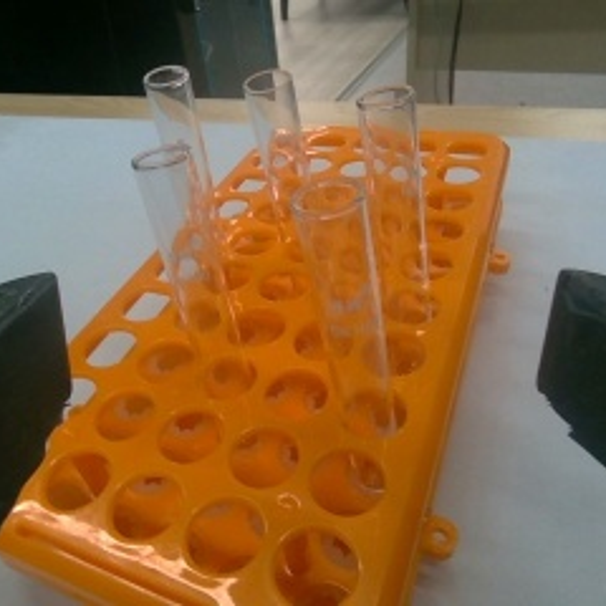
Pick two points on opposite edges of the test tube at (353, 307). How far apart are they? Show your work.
True span: about 1.5 cm
Opposite edges: (319, 313), (379, 303)
Span in pixels = sqrt((379 - 319)^2 + (313 - 303)^2) = 61 px
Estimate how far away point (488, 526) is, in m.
0.17
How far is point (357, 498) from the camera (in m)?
0.13
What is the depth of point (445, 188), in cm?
23.2
